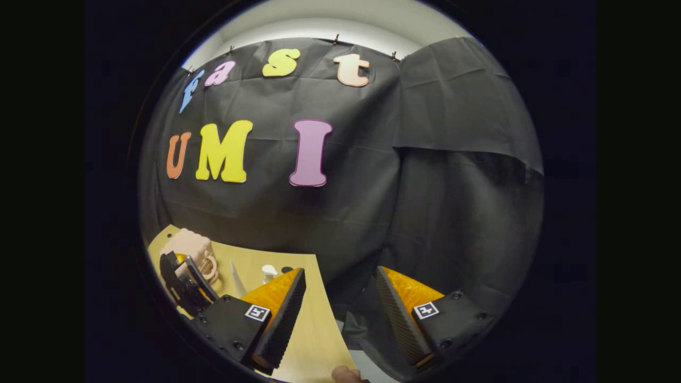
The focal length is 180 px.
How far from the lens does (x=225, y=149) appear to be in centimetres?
61.7

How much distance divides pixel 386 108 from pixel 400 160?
322 millimetres

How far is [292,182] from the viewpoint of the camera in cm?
73.6

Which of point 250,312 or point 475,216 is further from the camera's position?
point 475,216

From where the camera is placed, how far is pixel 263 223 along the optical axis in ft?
2.468

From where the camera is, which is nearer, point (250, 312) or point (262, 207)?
point (250, 312)

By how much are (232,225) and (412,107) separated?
1067mm

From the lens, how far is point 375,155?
0.798 metres

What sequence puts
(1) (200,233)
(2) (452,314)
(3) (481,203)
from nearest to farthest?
1. (2) (452,314)
2. (3) (481,203)
3. (1) (200,233)

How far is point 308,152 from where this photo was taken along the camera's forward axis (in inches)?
28.22

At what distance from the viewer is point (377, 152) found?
2.614ft

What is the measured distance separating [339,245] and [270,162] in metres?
0.566

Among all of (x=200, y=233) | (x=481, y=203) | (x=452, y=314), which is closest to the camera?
(x=452, y=314)

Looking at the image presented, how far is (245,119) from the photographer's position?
1.976ft

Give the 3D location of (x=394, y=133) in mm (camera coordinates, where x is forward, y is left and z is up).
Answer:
(781, -285, 423)

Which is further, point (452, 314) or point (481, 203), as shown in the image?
point (481, 203)

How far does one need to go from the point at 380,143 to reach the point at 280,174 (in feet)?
1.631

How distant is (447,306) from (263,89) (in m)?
0.944

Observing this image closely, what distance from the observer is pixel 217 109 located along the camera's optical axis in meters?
0.542

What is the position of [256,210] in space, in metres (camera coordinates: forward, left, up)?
(0.727, 0.366, -0.016)

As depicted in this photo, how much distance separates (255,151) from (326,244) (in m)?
0.608

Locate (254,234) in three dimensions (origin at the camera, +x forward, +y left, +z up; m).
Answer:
(0.755, 0.400, -0.147)

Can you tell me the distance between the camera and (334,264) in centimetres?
90.8
